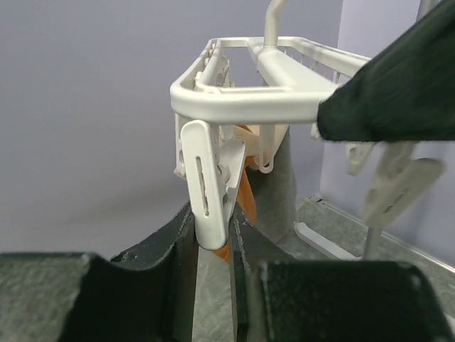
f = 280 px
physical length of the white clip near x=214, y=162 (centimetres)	4.9
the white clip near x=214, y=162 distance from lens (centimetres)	12.0
